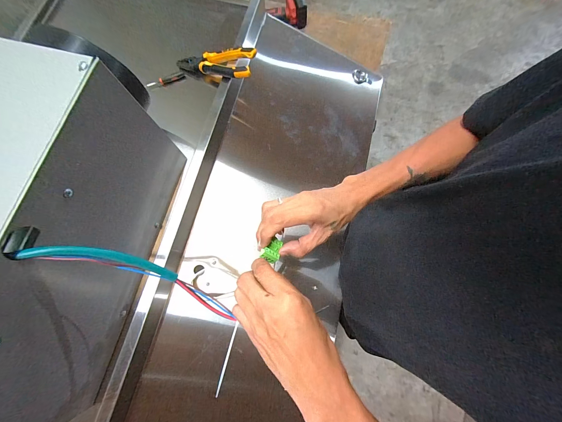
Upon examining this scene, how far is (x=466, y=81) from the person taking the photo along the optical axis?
157.9 centimetres

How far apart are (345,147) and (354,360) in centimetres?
113.8

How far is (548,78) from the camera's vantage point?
241 millimetres

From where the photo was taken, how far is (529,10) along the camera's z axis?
166.6cm

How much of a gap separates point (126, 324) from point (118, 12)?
2.350 feet

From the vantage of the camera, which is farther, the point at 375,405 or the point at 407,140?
the point at 407,140

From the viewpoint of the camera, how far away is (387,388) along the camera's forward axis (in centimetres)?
119.8

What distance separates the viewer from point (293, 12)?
0.77 meters

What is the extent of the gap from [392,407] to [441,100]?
1.76 metres

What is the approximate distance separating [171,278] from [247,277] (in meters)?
0.09

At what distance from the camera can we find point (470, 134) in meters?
0.34

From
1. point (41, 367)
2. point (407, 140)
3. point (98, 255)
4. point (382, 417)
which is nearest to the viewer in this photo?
point (98, 255)

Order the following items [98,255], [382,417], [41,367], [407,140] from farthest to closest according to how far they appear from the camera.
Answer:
[407,140]
[382,417]
[41,367]
[98,255]

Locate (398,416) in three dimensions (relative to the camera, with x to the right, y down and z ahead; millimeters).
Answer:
(561, 977, 1157)

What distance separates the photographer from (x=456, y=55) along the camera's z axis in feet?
5.31

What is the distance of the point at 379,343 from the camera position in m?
0.42

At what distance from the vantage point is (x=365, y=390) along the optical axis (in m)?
1.19

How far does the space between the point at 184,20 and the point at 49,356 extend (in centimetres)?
69.7

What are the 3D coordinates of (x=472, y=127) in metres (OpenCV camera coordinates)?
(0.265, -0.115, 0.336)

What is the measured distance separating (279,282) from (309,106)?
447 mm

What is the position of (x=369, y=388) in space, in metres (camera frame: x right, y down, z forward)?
(0.434, 0.871, 1.192)

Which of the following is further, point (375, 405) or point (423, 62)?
point (423, 62)

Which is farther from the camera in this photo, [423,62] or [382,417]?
[423,62]
